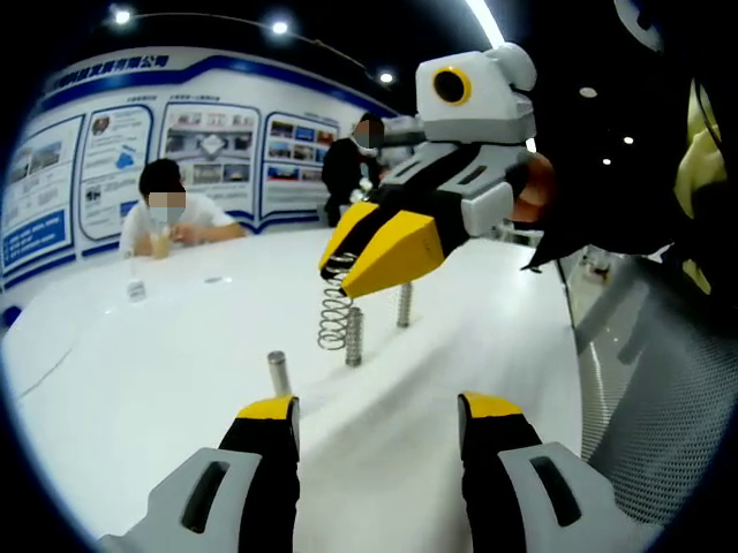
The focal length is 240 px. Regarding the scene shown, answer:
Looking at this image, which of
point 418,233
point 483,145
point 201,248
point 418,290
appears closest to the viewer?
point 418,233

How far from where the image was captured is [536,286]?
20.56 inches

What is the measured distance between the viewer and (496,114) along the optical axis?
104 millimetres

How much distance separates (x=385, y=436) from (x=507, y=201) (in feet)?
0.55

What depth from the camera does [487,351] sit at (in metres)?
0.25

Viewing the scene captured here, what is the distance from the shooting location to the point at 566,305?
406 mm

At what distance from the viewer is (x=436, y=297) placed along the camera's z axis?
415 mm

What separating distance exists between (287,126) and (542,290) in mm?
2553

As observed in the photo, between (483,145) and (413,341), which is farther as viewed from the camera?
(413,341)

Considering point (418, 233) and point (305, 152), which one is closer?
point (418, 233)

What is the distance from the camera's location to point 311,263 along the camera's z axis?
59.0 centimetres

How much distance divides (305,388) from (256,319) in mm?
147

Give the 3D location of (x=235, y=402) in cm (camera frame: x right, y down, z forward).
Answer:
(-11.2, 9.7, 15.8)

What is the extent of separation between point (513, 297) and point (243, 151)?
2.33 metres

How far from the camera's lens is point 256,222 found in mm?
2114

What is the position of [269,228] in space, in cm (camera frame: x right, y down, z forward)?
(-105.0, -54.1, 224.4)

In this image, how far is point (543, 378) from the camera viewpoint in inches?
7.87
